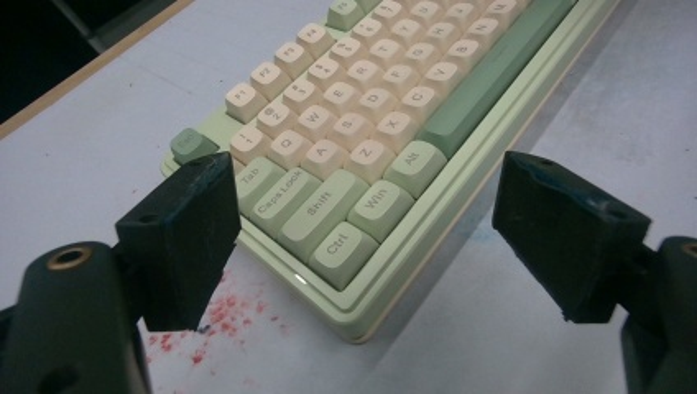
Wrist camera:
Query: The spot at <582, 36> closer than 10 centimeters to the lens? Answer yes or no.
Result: No
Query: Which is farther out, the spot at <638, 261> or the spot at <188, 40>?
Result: spot at <188, 40>
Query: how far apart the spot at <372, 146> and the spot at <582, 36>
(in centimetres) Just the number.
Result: 12.7
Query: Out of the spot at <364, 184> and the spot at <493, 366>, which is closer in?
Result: spot at <493, 366>
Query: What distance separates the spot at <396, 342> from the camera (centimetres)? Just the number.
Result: 13.4
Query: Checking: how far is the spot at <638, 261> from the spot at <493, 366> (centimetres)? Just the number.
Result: 6.7
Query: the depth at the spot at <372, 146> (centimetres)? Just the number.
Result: 15.3
